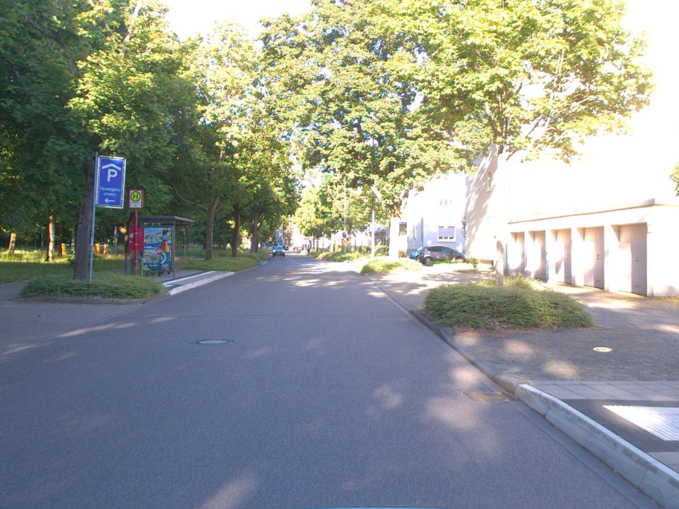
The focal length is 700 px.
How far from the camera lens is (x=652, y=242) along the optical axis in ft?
60.2

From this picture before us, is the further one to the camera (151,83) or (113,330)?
(151,83)

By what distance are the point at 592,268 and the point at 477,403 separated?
1710 centimetres

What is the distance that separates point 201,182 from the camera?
4000 centimetres

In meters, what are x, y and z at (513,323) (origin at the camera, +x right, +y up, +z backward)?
(3.15, -1.19, -12.67)

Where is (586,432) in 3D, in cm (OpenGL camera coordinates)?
(209, -143, -588)

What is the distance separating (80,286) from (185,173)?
1227 inches

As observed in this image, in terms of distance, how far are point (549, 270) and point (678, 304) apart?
10362mm

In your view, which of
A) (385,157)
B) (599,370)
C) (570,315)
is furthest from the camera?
(385,157)

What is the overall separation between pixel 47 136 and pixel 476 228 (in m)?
32.9

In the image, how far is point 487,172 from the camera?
44.6 meters

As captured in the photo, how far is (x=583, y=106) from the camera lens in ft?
50.4

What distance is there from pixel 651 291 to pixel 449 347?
935 centimetres

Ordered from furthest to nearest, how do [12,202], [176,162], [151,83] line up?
[176,162], [12,202], [151,83]

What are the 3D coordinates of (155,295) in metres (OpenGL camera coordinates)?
(-5.52, -1.16, -21.18)

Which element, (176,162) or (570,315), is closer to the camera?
(570,315)

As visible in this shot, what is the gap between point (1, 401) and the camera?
7.80m

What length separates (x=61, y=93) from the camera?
18753mm

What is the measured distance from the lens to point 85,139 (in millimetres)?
20638

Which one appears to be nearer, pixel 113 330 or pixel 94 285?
pixel 113 330

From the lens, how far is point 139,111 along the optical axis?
19188mm

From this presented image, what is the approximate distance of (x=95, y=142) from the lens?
20218 mm

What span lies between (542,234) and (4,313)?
66.9ft
